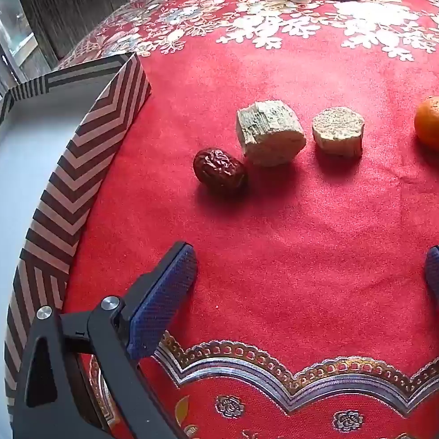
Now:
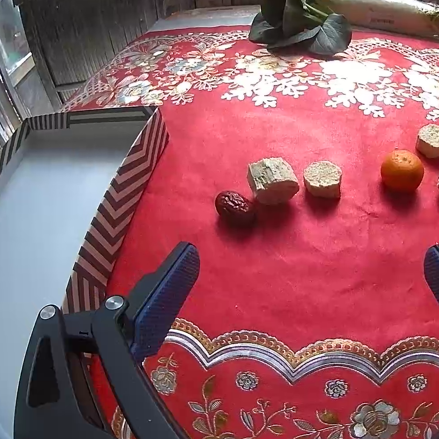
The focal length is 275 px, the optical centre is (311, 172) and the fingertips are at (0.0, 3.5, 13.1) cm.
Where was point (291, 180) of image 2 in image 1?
[293, 130]
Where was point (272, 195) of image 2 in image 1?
[268, 153]
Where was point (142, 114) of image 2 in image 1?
[119, 64]
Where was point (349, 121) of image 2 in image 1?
[371, 63]
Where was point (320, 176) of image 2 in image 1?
[335, 126]
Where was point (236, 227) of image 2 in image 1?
[220, 196]
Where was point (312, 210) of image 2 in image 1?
[324, 172]
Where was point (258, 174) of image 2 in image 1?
[249, 123]
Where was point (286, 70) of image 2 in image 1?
[294, 11]
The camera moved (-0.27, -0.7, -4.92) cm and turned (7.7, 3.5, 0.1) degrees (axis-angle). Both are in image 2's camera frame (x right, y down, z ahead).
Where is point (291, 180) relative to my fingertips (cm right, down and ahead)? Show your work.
Same point in image 1: (293, 130)
Lens distortion: small
Corrected for the turn = (293, 130) rotated by (-7.7, -3.5, -0.1) degrees = (276, 167)
Parallax in x = 276 − 291 = -15 px
Pixels from centre = 276 − 311 = -35 px
Depth = (focal length × move right − pixels from centre × move ahead) / parallax = (275 × (-0.27) − (-35) × (-4.92)) / (-15) = (-74.25 − 172.2) / (-15) = -246.45 / (-15) = 16.4 cm
Right of the camera = (x − centre x) × depth / focal length = (291 − 311) × 16.4 / 275 = -1.2 cm
Down from the camera = (y − centre y) × depth / focal length = (180 − 172) × 16.4 / 275 = 0.5 cm
Offset = (right, down, depth) − fingertips = (-1.2, 0.5, 16.4) − (0.0, 3.5, 13.1) = (-1.2, -3.0, 3.3) cm
Is that point where the fingertips would close? no
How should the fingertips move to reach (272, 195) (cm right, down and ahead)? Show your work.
Same point in image 1: (268, 153)
Lens distortion: small
Corrected for the turn = (268, 153) rotated by (-7.7, -3.5, -0.1) degrees = (251, 190)
Parallax in x = 251 − 272 = -21 px
Pixels from centre = 251 − 311 = -60 px
Depth = (focal length × move right − pixels from centre × move ahead) / parallax = (275 × (-0.27) − (-60) × (-4.92)) / (-21) = (-74.25 − 295.2) / (-21) = -369.45 / (-21) = 17.6 cm
Right of the camera = (x − centre x) × depth / focal length = (272 − 311) × 17.6 / 275 = -2.5 cm
Down from the camera = (y − centre y) × depth / focal length = (195 − 172) × 17.6 / 275 = 1.5 cm
Offset = (right, down, depth) − fingertips = (-2.5, 1.5, 17.6) − (0.0, 3.5, 13.1) = (-2.5, -2.0, 4.5) cm
Is that point where the fingertips would close? no
